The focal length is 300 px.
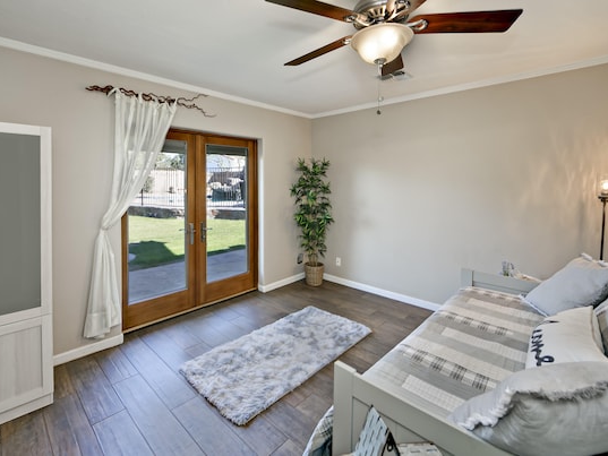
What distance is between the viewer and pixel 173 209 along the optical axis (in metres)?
3.38

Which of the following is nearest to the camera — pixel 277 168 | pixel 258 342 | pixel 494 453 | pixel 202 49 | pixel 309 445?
pixel 494 453

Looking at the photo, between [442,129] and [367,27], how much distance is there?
2.34 meters

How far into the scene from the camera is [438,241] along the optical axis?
3.80 metres

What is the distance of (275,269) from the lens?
4531 millimetres

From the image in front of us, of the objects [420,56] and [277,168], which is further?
[277,168]

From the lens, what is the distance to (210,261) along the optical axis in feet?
12.5

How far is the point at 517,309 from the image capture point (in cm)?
234

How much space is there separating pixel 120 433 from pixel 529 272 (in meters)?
3.82

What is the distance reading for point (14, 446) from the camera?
1657 mm

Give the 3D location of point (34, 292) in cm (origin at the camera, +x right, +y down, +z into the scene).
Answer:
(-185, 44, 194)

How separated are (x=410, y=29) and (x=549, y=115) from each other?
2.24m

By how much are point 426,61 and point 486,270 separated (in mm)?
2296

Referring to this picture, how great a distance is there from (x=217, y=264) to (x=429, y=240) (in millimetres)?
2719

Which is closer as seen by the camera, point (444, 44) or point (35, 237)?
point (35, 237)

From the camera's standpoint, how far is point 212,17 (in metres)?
1.97

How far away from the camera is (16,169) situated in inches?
73.2

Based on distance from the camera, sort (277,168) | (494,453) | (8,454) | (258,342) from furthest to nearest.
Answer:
(277,168), (258,342), (8,454), (494,453)

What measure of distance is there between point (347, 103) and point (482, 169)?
187 cm

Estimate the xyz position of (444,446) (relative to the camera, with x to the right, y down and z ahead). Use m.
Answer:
(0.45, 0.71, 1.02)

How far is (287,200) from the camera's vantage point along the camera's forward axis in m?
4.60

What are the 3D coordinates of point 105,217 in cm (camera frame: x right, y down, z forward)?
(-182, -9, 265)

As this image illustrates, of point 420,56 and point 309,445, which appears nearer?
point 309,445
